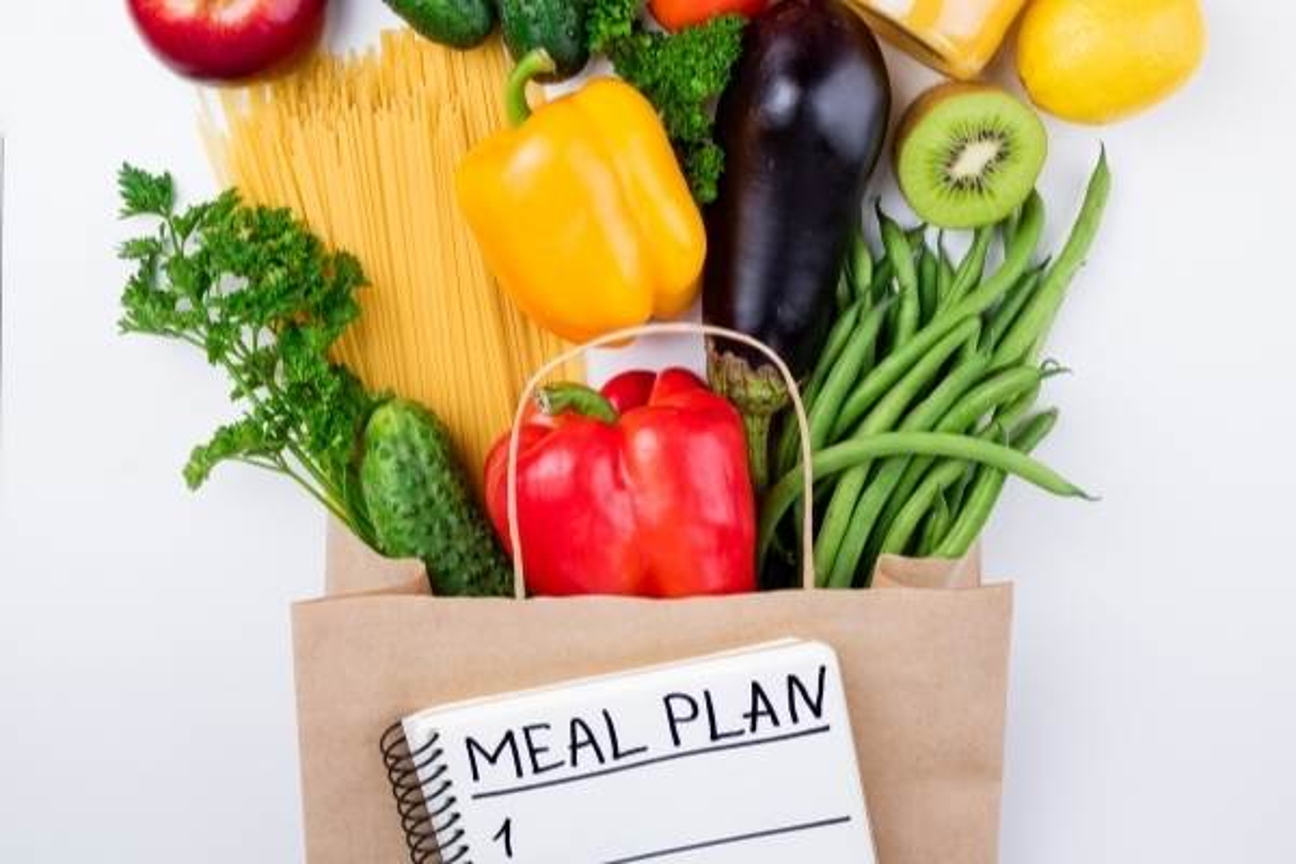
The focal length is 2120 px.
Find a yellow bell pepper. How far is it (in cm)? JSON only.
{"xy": [584, 208], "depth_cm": 71.4}
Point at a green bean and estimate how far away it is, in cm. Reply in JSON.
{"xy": [906, 446], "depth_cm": 71.8}
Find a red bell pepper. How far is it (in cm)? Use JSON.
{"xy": [631, 491], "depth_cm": 70.5}
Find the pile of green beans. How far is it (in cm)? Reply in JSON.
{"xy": [927, 392], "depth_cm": 74.5}
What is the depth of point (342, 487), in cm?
73.5
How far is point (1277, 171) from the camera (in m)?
0.757
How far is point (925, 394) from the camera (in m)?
0.744
